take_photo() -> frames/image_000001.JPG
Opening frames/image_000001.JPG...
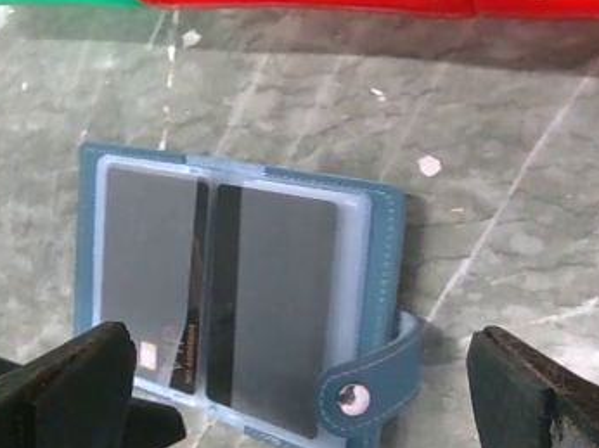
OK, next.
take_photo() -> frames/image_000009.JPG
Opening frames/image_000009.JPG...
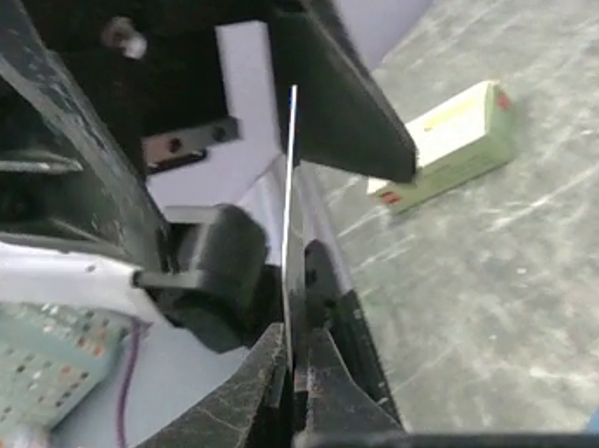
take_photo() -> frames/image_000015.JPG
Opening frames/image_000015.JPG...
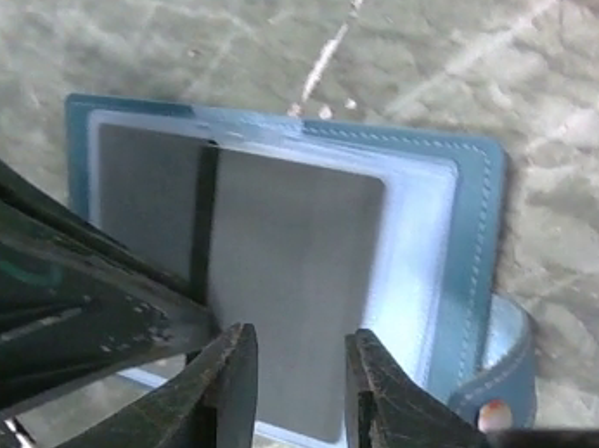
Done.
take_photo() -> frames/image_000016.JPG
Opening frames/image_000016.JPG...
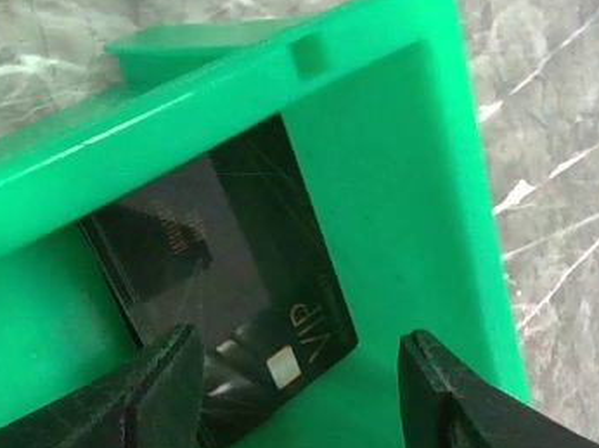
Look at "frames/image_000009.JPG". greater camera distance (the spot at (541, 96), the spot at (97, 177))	spot at (541, 96)
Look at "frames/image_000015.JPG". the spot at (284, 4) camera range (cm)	20.7
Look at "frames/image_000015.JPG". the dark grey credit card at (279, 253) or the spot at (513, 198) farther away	dark grey credit card at (279, 253)
